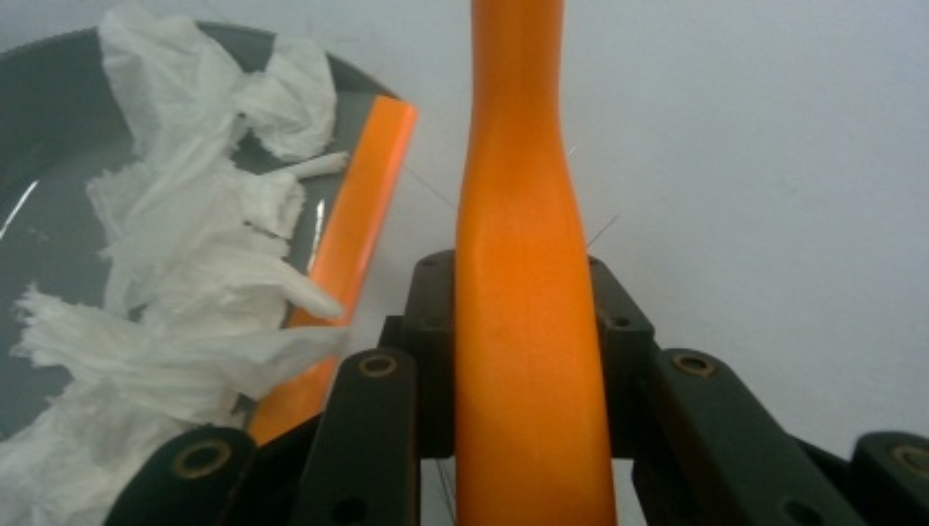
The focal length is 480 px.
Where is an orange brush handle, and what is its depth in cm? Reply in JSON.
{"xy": [531, 406], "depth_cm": 7.0}
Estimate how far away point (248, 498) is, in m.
0.06
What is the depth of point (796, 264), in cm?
15.7
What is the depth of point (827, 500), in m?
0.05
